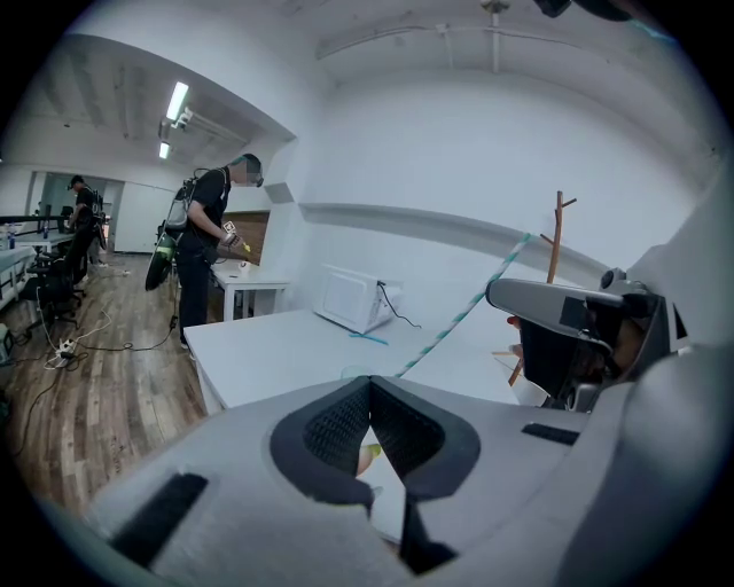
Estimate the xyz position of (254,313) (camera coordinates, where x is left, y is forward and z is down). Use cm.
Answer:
(136.6, 186.4, 24.5)

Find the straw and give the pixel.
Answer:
[459,323]

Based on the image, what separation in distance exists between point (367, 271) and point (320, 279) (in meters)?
0.600

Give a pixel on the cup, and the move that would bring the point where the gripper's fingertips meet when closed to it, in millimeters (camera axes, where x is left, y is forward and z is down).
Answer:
[357,369], offset (28, 222, 101)

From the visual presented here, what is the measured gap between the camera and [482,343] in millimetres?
983

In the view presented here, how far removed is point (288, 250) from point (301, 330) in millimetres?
1202

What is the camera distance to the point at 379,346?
669 mm

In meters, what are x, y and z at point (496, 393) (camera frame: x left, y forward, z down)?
(-0.441, 0.464, 0.346)

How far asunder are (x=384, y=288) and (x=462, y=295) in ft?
2.061

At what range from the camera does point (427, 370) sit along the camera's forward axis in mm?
560

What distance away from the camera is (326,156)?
1327 millimetres

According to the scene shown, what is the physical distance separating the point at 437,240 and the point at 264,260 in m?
1.684

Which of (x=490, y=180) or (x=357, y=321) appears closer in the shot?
(x=357, y=321)

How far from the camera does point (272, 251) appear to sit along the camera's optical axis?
1.615 m

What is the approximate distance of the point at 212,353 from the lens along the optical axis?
343mm

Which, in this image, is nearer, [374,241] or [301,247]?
[374,241]

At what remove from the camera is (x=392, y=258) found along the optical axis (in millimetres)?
1247

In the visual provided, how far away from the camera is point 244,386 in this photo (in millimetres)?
295

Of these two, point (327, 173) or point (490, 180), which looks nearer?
point (490, 180)
